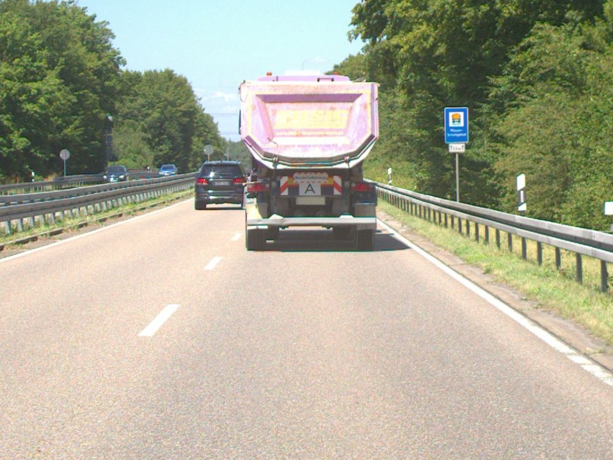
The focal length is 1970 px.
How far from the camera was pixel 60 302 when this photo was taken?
22.2 m

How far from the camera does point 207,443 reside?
10.8 m

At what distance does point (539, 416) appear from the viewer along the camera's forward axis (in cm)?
1207

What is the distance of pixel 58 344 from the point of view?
17.0m

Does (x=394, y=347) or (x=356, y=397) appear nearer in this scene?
(x=356, y=397)

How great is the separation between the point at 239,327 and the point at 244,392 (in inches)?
207

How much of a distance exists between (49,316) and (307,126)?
49.0 feet

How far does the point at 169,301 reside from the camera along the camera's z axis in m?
22.3

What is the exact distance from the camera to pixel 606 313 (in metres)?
19.2

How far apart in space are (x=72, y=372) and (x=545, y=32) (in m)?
37.2

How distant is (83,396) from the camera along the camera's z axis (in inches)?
518

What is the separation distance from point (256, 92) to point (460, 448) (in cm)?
2444

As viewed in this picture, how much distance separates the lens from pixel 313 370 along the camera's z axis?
1478 centimetres

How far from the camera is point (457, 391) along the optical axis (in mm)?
13432

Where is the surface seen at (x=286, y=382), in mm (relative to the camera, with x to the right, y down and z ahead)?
(-139, 1073, 14001)

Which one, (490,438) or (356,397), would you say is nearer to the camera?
(490,438)

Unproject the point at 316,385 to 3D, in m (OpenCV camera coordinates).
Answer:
(0.07, 1.08, 13.79)

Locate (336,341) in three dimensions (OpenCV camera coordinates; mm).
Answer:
(264, 969, 17175)

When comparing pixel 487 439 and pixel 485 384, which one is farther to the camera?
pixel 485 384

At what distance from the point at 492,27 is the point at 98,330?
3688 centimetres

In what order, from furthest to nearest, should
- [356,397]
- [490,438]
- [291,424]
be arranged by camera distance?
1. [356,397]
2. [291,424]
3. [490,438]

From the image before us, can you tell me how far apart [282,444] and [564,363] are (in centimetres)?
496

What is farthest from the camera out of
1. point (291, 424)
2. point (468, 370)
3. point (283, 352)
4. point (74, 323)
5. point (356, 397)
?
point (74, 323)
